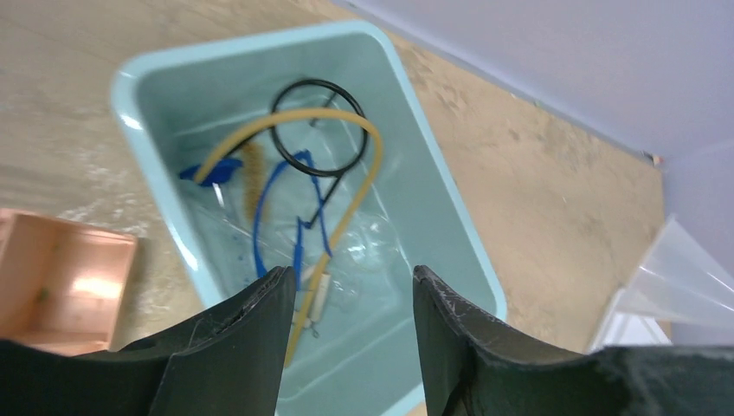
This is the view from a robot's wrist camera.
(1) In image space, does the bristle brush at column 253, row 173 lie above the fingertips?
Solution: yes
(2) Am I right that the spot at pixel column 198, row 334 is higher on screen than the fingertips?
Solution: no
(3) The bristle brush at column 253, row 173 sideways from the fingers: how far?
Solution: 11.4 cm to the left
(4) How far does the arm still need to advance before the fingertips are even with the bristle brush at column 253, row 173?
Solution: approximately 20.3 cm
